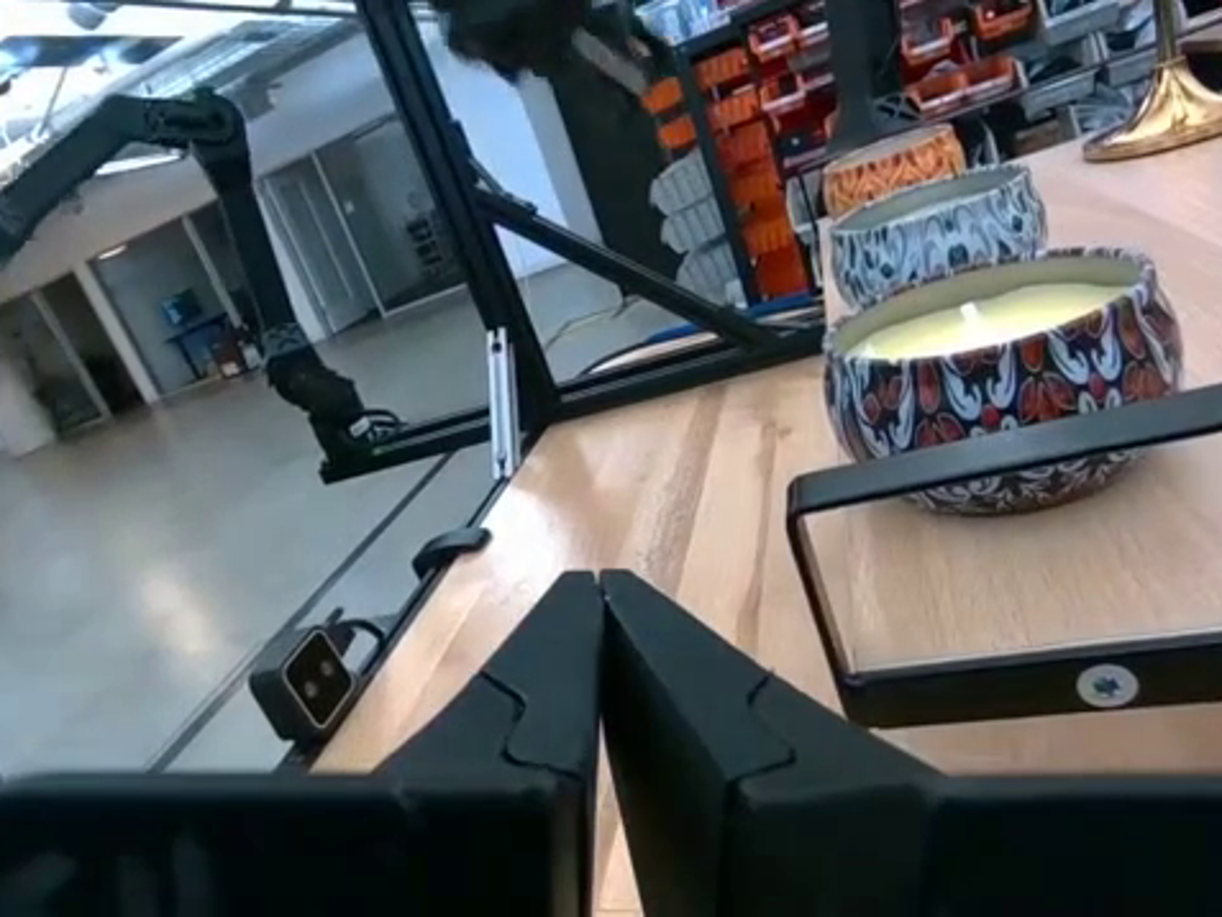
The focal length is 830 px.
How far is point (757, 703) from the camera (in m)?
0.068
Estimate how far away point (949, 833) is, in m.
0.034
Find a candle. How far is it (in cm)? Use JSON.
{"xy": [1002, 313], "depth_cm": 16.5}
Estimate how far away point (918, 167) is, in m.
0.373
